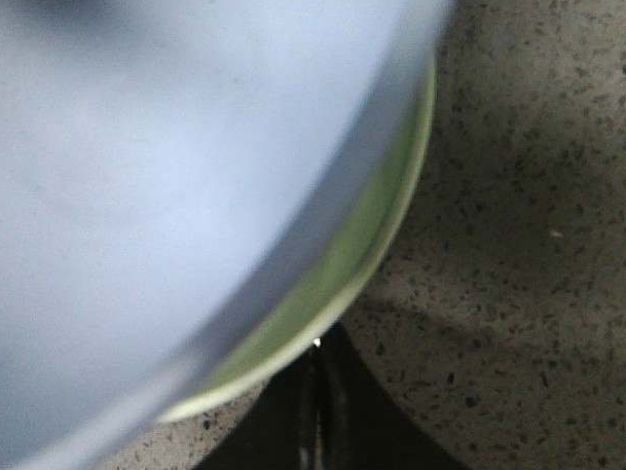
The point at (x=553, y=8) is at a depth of 13.9 cm.
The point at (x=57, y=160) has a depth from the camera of 12.1 cm.
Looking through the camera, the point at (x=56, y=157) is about 12.2 cm away.
